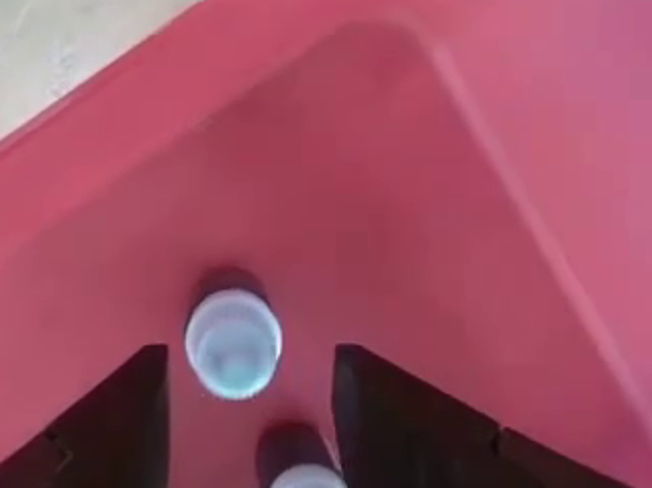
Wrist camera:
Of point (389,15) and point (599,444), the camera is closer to point (389,15).
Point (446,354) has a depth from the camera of 16.7 cm.
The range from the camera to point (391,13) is 15.3 cm.
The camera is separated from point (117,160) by 14.5 cm.
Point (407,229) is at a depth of 16.1 cm.
